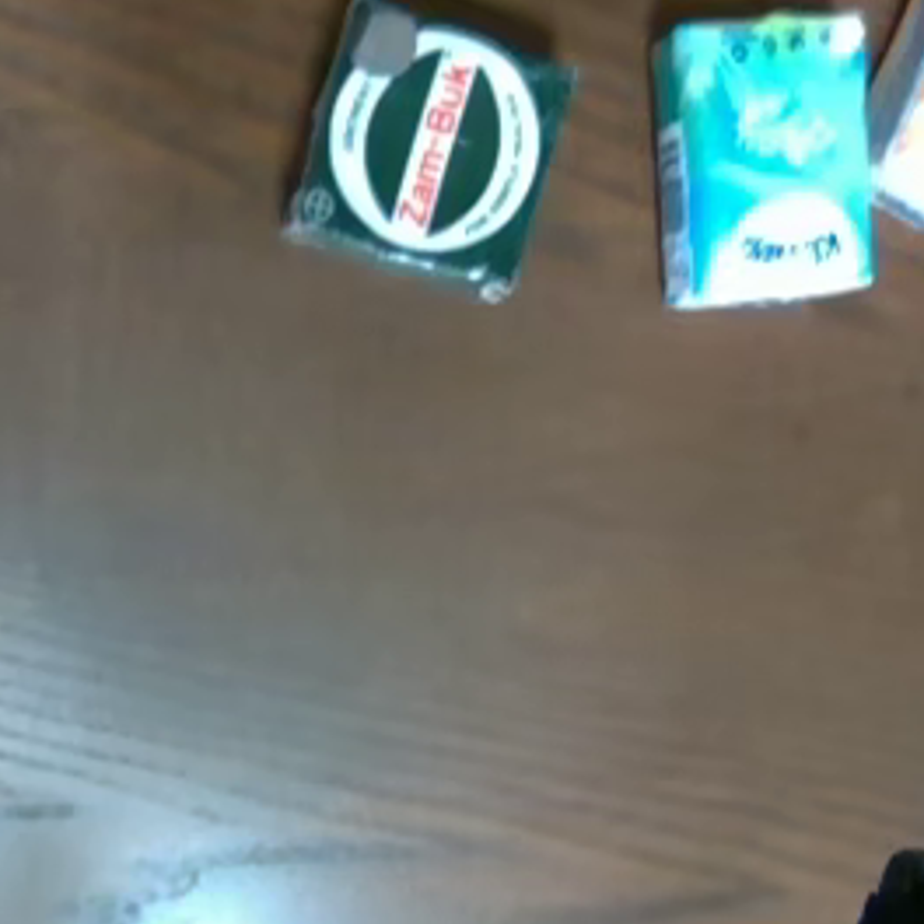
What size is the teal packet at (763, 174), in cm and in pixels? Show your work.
Actual span: about 7.2 cm
Opposite edges: (758, 23), (768, 299)
Span in pixels = sqrt((768 - 758)^2 + (299 - 23)^2) = 276 px
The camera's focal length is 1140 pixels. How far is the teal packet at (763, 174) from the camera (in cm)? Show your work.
Depth = focal length * actual span / span in pixels = 1140 * 7.2 / 276 = 29.7 cm
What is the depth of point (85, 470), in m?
0.320
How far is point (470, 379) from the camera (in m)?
0.330
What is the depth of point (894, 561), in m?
0.355
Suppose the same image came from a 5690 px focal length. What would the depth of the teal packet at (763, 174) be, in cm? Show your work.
Depth = focal length * actual span / span in pixels = 5690 * 7.2 / 276 = 148.4 cm
